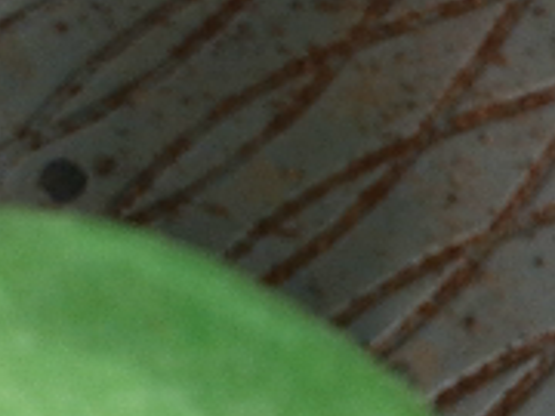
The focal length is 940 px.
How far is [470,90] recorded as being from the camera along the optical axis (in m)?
0.078

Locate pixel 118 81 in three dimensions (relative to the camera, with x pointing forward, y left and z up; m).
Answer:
(0.079, 0.013, 0.011)

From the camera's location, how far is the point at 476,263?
0.079 metres

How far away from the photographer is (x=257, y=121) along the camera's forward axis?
79 mm

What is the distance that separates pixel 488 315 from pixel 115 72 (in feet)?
0.122

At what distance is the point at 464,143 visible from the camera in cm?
7.9

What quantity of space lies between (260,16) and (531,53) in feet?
0.075

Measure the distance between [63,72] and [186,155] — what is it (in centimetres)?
1.2

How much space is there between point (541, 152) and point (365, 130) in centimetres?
1.5

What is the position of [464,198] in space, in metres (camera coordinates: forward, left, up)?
(0.079, -0.016, 0.001)

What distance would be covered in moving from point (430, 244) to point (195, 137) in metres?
0.022

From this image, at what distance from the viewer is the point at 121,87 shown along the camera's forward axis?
79 mm

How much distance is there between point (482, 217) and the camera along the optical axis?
3.10 inches

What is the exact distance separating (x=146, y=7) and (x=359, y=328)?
3.2 cm

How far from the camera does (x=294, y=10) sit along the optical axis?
0.078 m

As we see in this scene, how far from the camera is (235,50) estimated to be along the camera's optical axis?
79 mm

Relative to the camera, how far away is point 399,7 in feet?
0.257

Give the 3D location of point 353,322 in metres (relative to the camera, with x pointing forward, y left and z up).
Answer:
(0.079, -0.006, -0.009)
